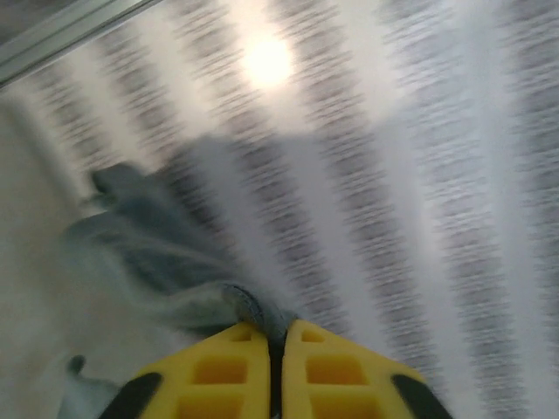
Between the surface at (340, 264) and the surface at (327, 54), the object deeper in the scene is the surface at (340, 264).
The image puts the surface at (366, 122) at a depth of 505 millimeters.
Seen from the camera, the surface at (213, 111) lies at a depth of 530 millimeters.
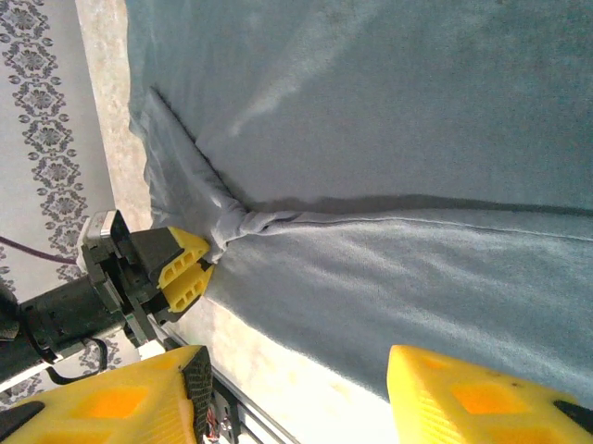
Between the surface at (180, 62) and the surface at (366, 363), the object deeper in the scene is the surface at (180, 62).
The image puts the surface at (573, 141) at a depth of 130 millimeters.
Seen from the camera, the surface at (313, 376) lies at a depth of 292 millimeters.
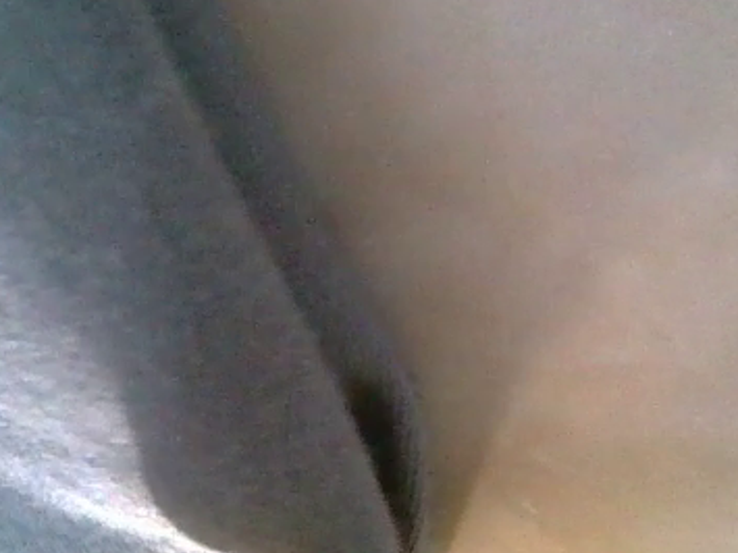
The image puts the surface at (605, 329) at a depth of 67 millimeters.
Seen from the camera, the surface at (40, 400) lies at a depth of 94 millimeters.
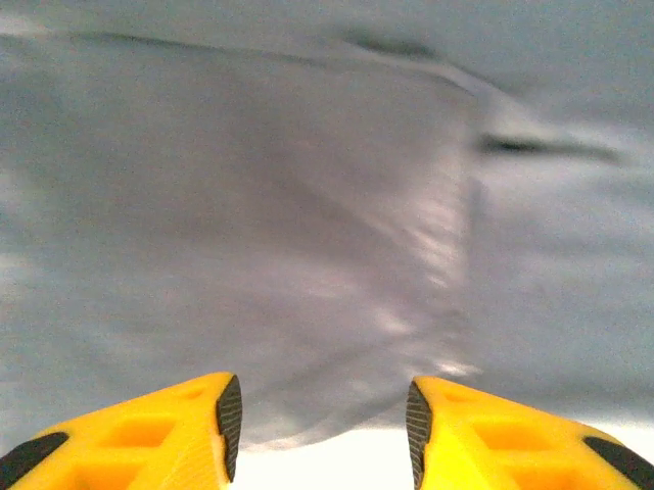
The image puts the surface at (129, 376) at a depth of 159 millimeters.
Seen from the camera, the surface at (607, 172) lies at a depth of 169 millimeters.
